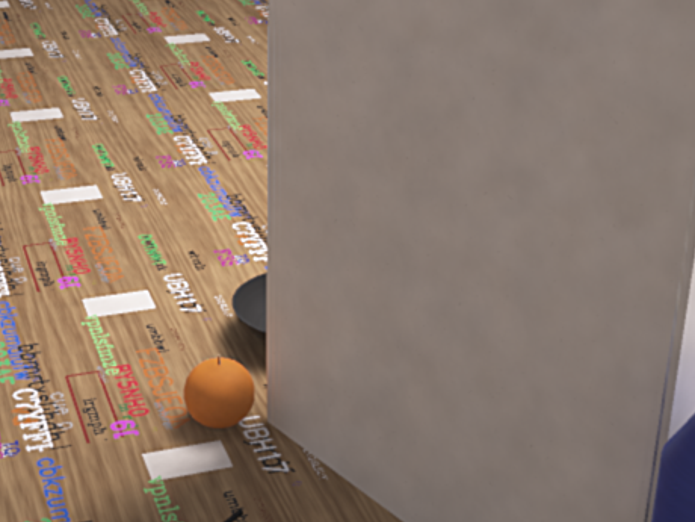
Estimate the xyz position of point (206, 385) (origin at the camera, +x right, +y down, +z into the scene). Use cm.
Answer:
(-13.7, 12.0, 130.1)

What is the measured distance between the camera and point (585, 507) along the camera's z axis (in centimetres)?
102.3

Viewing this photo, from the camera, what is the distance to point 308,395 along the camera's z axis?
1.277 metres

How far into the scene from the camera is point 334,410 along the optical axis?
125.0cm

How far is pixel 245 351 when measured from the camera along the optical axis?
4.820 feet

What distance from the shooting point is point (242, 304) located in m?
1.502

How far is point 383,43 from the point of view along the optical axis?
1.056 meters

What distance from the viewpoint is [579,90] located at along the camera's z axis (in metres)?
0.913

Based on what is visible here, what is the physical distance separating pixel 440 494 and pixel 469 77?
0.373 meters

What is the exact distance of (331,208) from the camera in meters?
1.168

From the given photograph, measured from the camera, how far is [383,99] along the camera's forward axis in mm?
1074

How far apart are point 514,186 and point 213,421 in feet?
1.507

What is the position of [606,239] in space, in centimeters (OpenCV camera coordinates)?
(17.8, -1.5, 93.2)

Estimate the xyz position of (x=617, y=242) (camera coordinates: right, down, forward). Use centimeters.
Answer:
(18.4, -1.3, 92.5)
